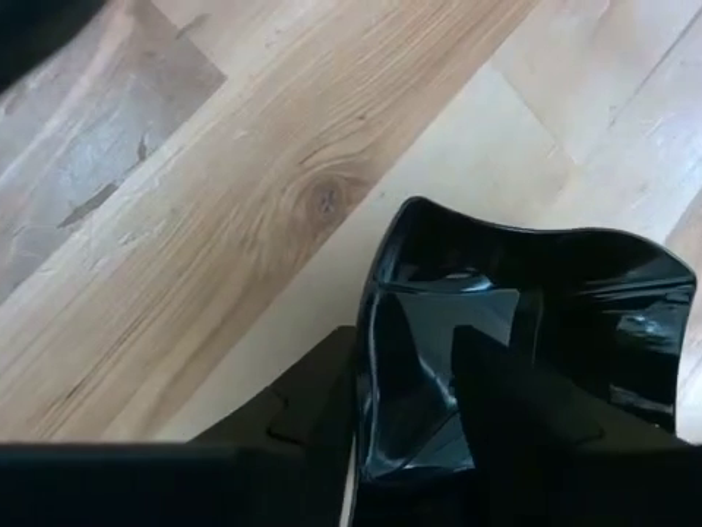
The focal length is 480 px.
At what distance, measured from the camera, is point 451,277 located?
106 millimetres

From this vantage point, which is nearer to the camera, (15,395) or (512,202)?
(15,395)

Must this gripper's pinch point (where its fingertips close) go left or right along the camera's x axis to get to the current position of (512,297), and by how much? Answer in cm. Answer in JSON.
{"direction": "right", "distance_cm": 2.5}

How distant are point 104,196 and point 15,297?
0.028m

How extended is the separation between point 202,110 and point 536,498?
10.3 cm

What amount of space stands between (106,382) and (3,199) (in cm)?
4.4

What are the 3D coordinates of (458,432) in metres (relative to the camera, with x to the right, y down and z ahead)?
(0.024, 0.037, 0.103)

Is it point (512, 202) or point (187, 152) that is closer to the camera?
point (187, 152)

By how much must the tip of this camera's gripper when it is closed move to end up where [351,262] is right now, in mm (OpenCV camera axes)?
(-13, -20, 15)

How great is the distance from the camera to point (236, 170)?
0.114 meters

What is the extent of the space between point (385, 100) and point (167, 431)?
0.098 metres

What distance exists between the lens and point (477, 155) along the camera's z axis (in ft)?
0.439

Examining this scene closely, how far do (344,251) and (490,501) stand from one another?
0.066m

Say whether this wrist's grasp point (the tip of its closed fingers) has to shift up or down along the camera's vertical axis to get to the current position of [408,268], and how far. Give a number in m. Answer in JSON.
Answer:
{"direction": "up", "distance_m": 0.019}

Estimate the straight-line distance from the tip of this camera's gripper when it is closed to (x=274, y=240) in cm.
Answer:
4.2

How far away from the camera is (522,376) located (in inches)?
3.05

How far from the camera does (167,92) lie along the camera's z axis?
0.357ft

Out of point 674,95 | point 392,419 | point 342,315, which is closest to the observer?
point 392,419

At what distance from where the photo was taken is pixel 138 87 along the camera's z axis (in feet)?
0.351

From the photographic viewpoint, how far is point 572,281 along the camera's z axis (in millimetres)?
110

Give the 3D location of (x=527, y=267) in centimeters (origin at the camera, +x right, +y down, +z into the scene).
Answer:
(4.1, 0.1, 11.0)

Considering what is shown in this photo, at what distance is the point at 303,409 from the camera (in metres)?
0.067

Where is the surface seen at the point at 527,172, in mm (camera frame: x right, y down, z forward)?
(52, -27, 139)

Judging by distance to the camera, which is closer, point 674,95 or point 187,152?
point 187,152

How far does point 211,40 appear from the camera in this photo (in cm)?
11.1

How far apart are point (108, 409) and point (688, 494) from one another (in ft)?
0.357

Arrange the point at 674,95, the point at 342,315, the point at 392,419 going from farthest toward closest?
the point at 674,95, the point at 342,315, the point at 392,419
